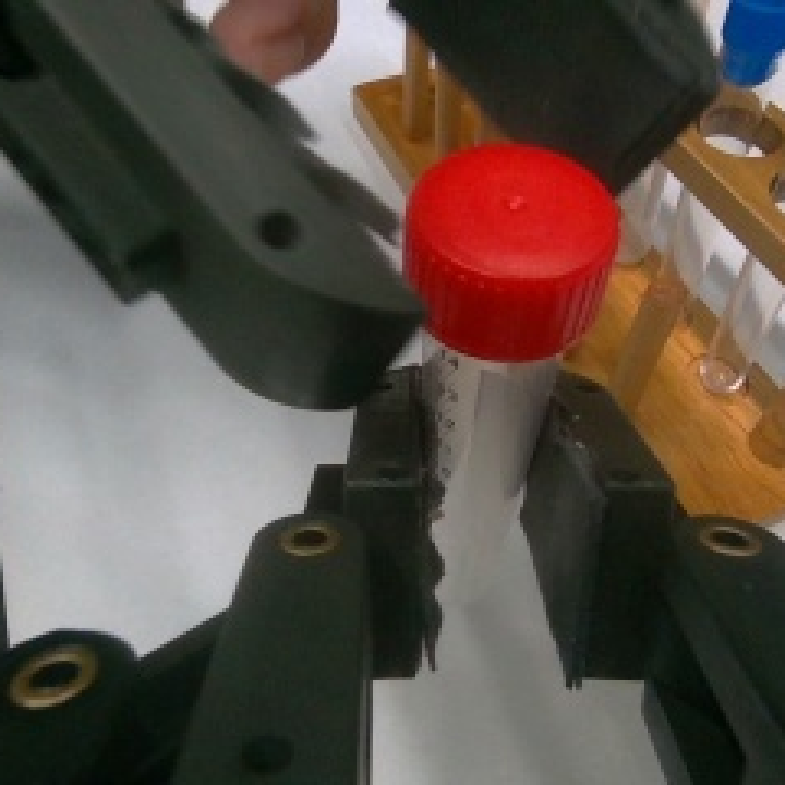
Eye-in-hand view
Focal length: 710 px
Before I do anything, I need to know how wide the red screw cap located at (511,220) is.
~1.6 cm
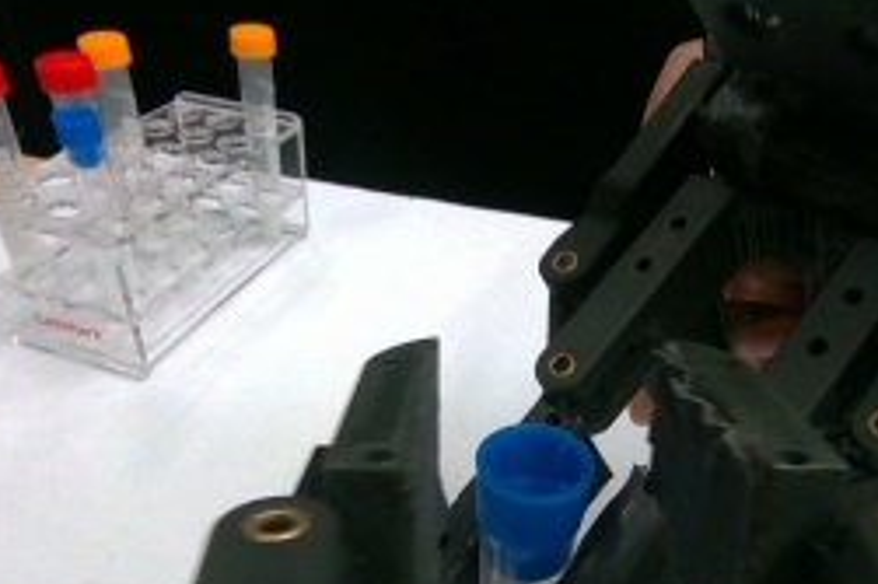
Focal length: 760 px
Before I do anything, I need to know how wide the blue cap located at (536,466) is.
~1.5 cm
